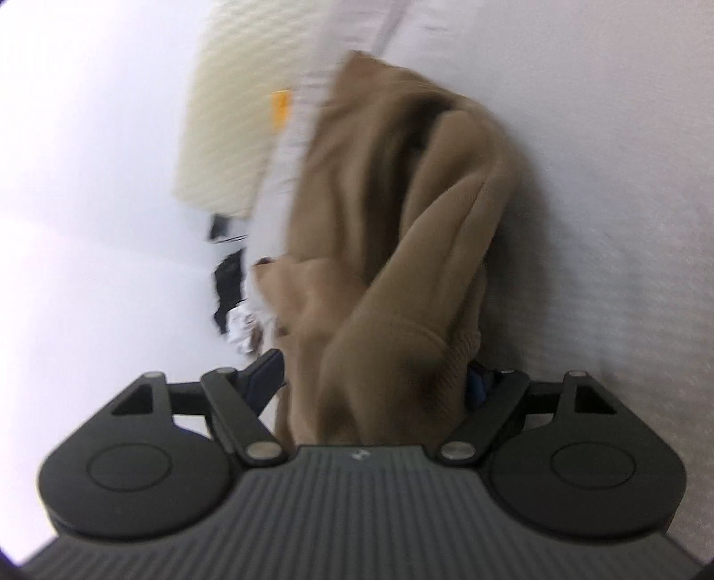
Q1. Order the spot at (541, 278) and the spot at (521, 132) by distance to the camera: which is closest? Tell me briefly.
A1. The spot at (541, 278), I think.

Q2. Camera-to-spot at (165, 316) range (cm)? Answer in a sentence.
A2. It's about 142.5 centimeters away.

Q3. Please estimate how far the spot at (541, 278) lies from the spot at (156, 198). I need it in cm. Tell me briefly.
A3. Close to 161.5 centimeters.

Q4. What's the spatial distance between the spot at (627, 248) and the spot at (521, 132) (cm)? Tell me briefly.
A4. Roughly 12.2 centimeters in a straight line.

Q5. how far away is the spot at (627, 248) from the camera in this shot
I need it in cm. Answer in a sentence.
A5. The camera is 12.6 centimeters from the spot at (627, 248).

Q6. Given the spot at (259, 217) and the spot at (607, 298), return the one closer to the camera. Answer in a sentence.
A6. That's the spot at (607, 298).

